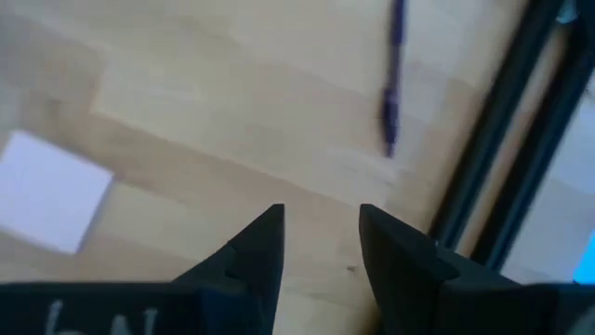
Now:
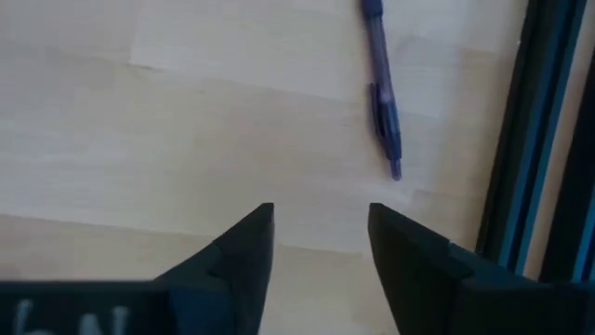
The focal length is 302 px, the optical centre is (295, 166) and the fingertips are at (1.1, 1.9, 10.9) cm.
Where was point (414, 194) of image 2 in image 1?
[400, 173]
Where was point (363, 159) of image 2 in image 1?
[366, 140]
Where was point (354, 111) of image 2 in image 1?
[368, 104]
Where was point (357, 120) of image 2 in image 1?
[368, 111]
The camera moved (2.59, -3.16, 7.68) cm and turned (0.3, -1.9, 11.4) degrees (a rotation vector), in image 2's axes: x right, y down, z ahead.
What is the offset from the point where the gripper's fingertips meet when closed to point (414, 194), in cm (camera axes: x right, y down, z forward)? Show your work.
In image 1: (400, 173)
Lens distortion: small
Corrected for the turn = (400, 173) rotated by (-0.3, 1.9, -11.4) degrees = (411, 153)
Shift in y = 153 − 194 = -41 px
Pixels from centre = 153 − 166 = -13 px
Depth = (focal length × move down − pixels from centre × move ahead) / shift = (302 × (-3.16) − (-13) × 7.68) / (-41) = (-954.32 − (-99.84)) / (-41) = -854.48 / (-41) = 20.8 cm
Right of the camera = (x − centre x) × depth / focal length = (414 − 295) × 20.8 / 302 = 8.2 cm
Down from the camera = (y − centre y) × depth / focal length = (194 − 166) × 20.8 / 302 = 1.9 cm
From the fingertips = (right, down, depth) − fingertips = (8.2, 1.9, 20.8) − (1.1, 1.9, 10.9) = (7.1, 0.0, 9.9) cm
Between the fingers? no
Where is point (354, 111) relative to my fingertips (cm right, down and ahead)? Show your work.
In image 1: (368, 104)
Lens distortion: small
Corrected for the turn = (368, 104) rotated by (-0.3, 1.9, -11.4) degrees = (365, 91)
Shift in y = 91 − 111 = -20 px
Pixels from centre = 91 − 166 = -75 px
Depth = (focal length × move down − pixels from centre × move ahead) / shift = (302 × (-3.16) − (-75) × 7.68) / (-20) = (-954.32 − (-576)) / (-20) = -378.32 / (-20) = 18.9 cm
Right of the camera = (x − centre x) × depth / focal length = (354 − 295) × 18.9 / 302 = 3.7 cm
Down from the camera = (y − centre y) × depth / focal length = (111 − 166) × 18.9 / 302 = -3.4 cm
From the fingertips = (right, down, depth) − fingertips = (3.7, -3.4, 18.9) − (1.1, 1.9, 10.9) = (2.6, -5.3, 8.0) cm
Between the fingers? no
